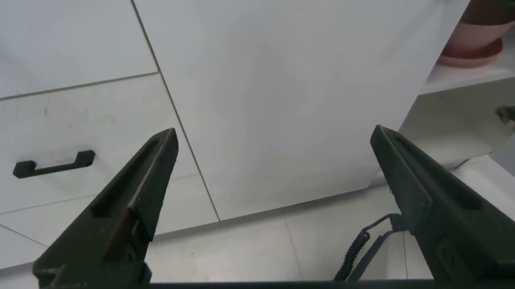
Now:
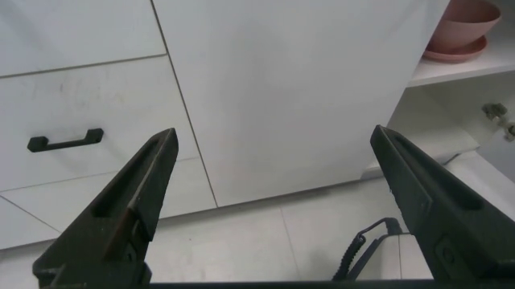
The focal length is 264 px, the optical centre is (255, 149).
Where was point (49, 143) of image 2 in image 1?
[37, 168]
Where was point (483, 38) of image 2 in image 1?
[499, 40]
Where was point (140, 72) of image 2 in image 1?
[130, 92]
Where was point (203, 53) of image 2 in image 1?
[199, 69]
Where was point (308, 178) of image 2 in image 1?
[313, 189]
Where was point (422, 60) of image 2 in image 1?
[437, 66]
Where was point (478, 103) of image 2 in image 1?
[492, 106]
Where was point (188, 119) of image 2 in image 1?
[185, 137]
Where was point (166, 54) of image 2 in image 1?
[157, 72]
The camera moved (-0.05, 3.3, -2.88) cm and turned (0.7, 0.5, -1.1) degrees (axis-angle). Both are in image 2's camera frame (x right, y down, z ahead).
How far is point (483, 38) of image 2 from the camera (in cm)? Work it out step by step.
Same point in image 1: (499, 40)
Lens distortion: too large to triangulate
Depth ≈ 51.9 cm
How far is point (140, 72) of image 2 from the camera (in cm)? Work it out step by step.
Same point in image 1: (130, 92)
Lens distortion: small
With the camera's turn undone = (130, 92) rotated by (-0.7, -0.5, 1.1) degrees = (129, 93)
Disparity in y = 93 − 72 = 21 px
Pixels from centre = 93 − 149 = -56 px
Depth = (focal length × move down − pixels from centre × move ahead) ÷ disparity = (264 × 3.3 − (-56) × (-2.88)) ÷ 21 = (871.2 − 161.28) ÷ 21 = 709.92 ÷ 21 = 33.8 cm
